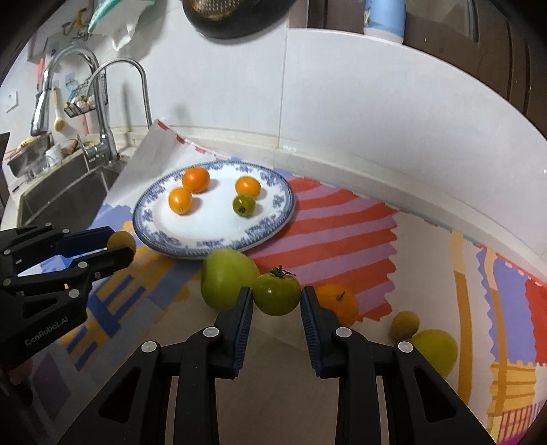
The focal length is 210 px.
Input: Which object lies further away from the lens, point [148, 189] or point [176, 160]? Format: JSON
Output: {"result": "point [176, 160]"}
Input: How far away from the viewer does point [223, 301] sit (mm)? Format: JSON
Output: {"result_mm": 146}
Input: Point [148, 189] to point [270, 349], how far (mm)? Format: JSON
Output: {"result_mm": 279}
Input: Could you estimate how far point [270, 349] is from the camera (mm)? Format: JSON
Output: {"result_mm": 144}
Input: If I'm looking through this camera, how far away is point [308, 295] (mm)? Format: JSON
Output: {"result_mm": 105}
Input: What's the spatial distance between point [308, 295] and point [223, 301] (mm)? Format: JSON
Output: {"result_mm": 71}
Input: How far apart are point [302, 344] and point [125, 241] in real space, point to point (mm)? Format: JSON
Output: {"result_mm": 160}
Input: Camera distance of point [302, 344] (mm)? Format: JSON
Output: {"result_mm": 148}
